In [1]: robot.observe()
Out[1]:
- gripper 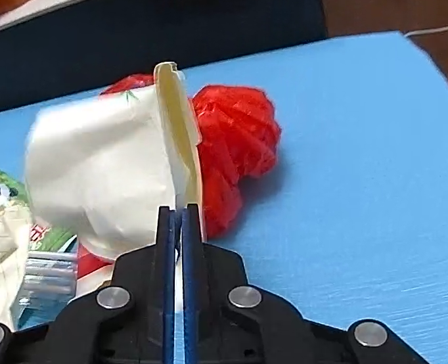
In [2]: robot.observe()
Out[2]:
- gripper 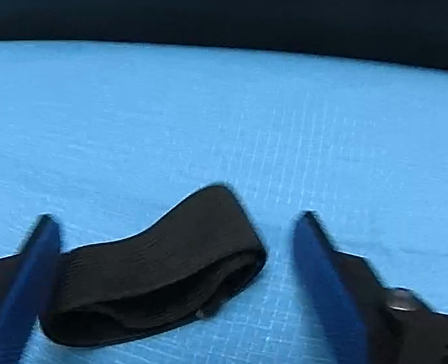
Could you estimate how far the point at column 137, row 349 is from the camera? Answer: about 0.118 metres
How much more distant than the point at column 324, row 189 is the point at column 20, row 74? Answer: about 0.051 metres
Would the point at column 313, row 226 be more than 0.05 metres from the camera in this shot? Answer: yes
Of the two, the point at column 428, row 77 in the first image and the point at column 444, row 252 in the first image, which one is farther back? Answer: the point at column 428, row 77 in the first image
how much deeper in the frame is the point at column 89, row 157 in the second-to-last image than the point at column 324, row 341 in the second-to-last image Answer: about 0.112 metres
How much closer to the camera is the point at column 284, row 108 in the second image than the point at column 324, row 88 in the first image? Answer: 0.144 metres
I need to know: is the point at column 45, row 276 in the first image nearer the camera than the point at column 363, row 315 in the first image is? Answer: no
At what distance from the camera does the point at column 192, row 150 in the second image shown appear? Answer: about 0.153 metres
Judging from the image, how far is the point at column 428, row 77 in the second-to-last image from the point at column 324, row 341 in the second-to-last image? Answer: about 0.266 metres
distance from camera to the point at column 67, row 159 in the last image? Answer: about 0.158 metres
